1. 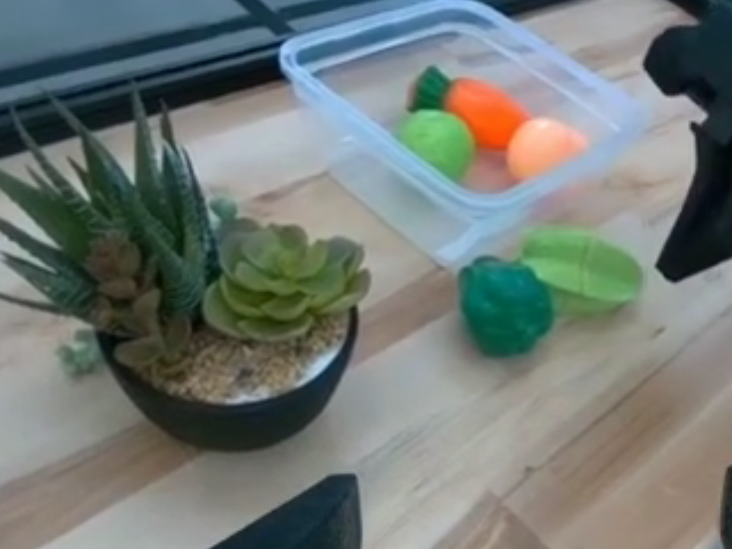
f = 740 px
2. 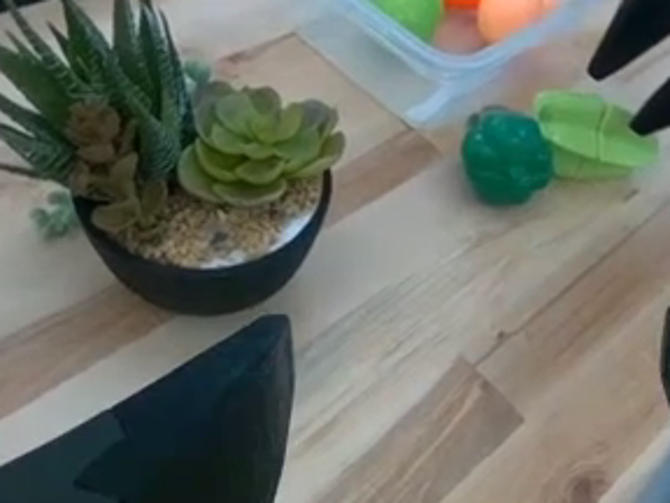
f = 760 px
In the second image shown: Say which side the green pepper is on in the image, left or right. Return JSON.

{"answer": "right"}

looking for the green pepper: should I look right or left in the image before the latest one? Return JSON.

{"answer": "right"}

